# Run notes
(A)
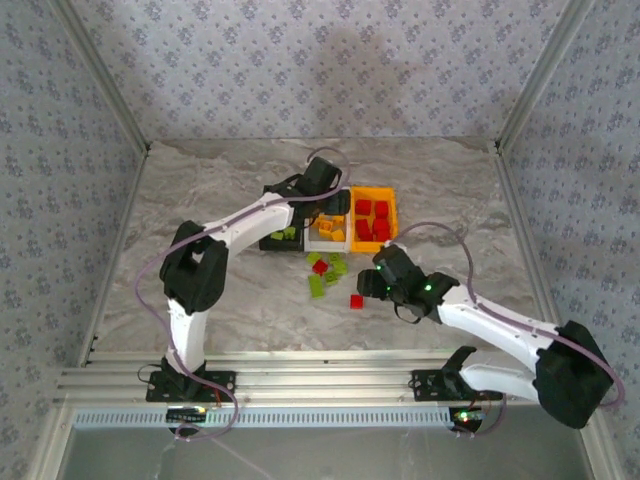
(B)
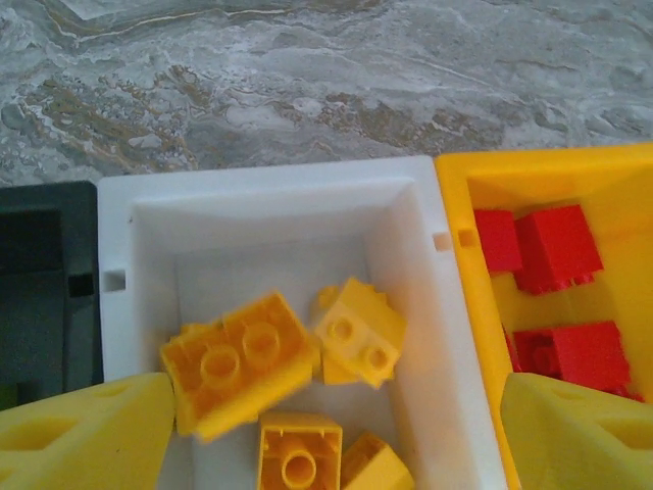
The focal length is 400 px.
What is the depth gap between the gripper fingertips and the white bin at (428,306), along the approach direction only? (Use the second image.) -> approximately 6.0 cm
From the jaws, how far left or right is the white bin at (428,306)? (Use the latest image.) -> right by 3.5 cm
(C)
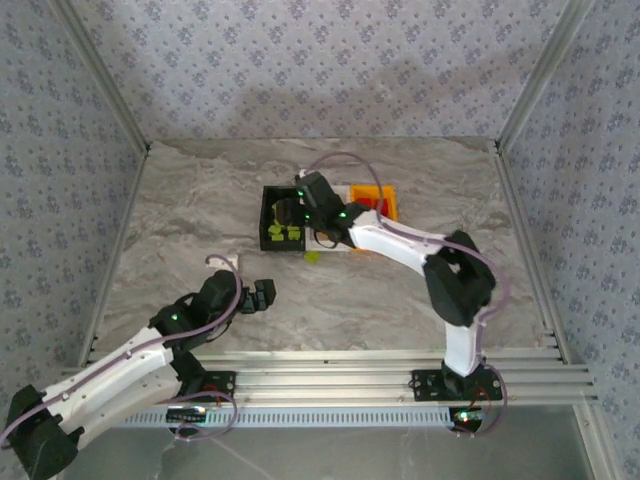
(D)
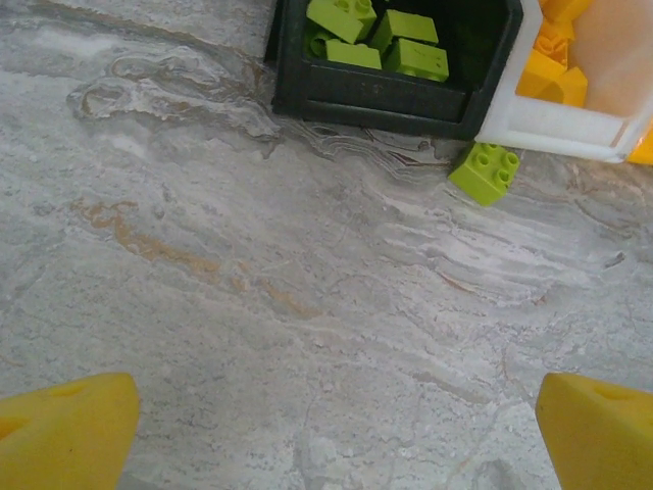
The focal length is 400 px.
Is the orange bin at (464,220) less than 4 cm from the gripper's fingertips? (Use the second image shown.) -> no
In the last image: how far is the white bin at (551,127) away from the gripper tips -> approximately 22.7 cm
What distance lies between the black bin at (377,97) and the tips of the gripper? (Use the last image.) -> approximately 16.4 cm
